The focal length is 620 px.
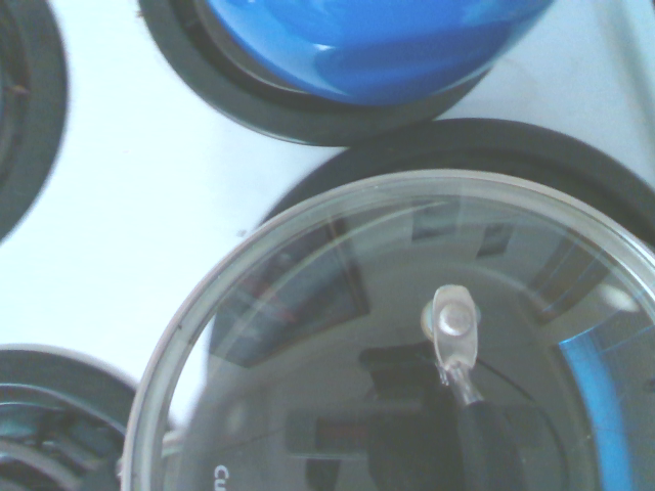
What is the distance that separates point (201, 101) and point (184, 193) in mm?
40

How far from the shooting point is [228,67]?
0.264 meters

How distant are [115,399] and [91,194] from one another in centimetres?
8.7

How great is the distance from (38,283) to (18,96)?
7.8 centimetres

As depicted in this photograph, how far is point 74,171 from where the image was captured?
0.264 meters

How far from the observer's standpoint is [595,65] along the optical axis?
0.900 ft

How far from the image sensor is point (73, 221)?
0.866 feet

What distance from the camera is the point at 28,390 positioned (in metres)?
0.261

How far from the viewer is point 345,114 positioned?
0.267m

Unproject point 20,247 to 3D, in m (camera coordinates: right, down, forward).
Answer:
(-0.129, 0.003, 0.263)

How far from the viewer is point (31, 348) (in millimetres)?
263

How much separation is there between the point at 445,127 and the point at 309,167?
6.1cm

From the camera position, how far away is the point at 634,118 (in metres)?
0.276

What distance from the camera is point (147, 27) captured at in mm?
261

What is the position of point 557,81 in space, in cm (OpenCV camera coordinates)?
(10.0, -6.9, 27.4)

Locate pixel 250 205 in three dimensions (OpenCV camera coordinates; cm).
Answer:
(-3.4, -1.5, 26.7)

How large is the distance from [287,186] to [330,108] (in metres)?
0.038

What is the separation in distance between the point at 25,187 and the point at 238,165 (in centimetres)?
8.9
